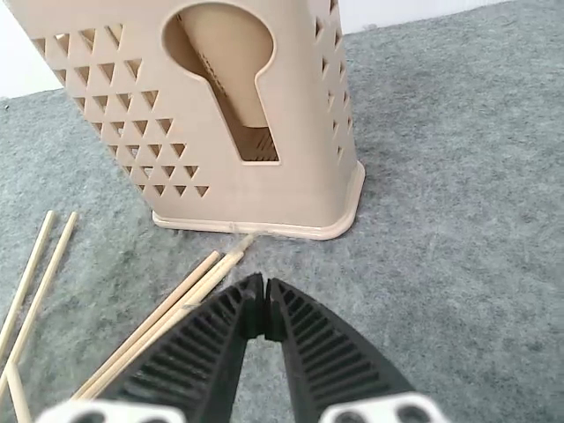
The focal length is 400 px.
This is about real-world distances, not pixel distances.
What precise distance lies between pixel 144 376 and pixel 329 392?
0.039 meters

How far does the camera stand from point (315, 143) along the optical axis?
190mm

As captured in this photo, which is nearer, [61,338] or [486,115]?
[61,338]

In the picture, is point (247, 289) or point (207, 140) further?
point (207, 140)

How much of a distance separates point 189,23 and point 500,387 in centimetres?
19.8

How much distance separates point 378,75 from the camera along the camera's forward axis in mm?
338

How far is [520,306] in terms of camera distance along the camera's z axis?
0.188 metres

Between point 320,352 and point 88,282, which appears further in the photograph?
point 88,282

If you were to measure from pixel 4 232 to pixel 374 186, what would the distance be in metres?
0.288

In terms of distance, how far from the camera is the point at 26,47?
46.4 centimetres

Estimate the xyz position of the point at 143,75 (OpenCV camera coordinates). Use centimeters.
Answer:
(-6.8, -6.3, 18.3)

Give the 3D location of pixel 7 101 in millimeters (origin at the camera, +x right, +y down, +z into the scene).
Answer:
(-345, -134, 482)

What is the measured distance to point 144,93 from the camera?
19.3 cm

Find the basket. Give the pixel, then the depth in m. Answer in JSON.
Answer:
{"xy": [239, 168], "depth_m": 0.214}

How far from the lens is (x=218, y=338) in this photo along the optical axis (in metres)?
0.097

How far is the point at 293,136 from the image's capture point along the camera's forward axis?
18.6 centimetres

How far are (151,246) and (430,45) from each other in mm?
286

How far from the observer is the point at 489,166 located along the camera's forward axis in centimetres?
24.6
